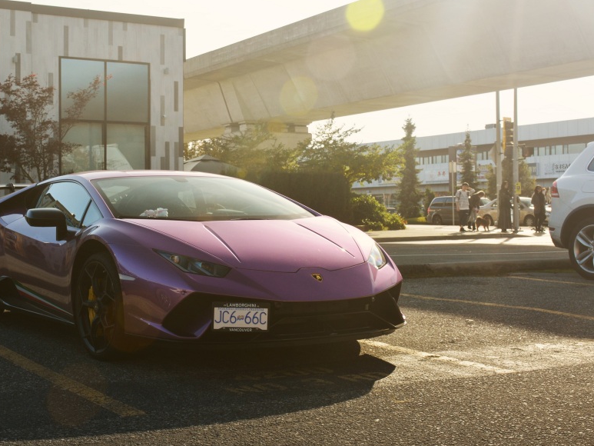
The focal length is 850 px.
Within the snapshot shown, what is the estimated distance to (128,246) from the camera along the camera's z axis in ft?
15.7

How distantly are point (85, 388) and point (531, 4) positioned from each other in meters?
18.5

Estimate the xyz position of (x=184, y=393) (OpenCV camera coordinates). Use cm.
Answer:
(-55, 84, 417)

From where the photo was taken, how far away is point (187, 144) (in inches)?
2077

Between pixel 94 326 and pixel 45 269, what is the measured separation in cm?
85

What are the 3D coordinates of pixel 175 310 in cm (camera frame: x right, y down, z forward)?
(-64, 46, 445)

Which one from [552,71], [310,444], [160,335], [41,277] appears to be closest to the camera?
[310,444]

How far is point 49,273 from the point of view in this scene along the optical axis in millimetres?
5572

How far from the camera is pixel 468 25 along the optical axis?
22207 millimetres

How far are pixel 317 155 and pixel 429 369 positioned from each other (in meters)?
29.5

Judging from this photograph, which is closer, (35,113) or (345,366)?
(345,366)

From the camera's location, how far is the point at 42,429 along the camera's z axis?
3461mm

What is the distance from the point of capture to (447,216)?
47.3m

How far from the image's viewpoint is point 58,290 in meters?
5.43

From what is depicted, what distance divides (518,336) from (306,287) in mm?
1992

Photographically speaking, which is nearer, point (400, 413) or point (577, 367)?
point (400, 413)

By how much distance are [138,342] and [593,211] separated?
686 cm

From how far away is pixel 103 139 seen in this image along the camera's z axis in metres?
25.3

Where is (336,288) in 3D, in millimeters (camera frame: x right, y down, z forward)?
(210, 357, 4655)

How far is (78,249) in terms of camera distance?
5.19m

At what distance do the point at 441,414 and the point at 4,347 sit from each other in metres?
3.03

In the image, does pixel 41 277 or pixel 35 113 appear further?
pixel 35 113

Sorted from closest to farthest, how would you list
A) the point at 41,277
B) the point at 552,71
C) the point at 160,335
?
the point at 160,335, the point at 41,277, the point at 552,71
